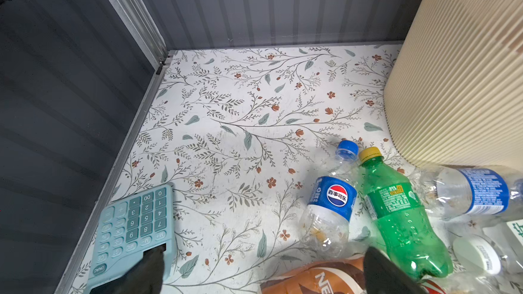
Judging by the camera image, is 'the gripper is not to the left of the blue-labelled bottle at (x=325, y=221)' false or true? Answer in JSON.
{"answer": "false"}
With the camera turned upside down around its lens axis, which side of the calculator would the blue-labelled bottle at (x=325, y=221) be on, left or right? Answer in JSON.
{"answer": "left"}
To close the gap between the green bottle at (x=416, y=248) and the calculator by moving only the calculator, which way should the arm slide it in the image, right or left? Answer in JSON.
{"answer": "right"}
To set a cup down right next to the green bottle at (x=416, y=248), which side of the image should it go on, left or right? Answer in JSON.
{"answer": "right"}
